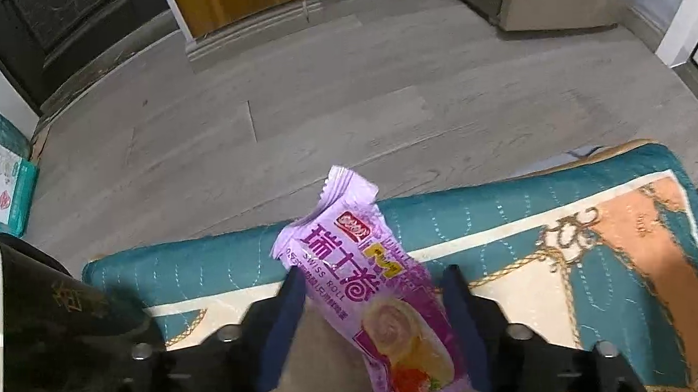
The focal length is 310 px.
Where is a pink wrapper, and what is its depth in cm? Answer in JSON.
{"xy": [368, 288], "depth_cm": 13.0}
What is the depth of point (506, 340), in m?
0.072
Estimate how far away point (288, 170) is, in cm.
47.2
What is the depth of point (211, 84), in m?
0.590
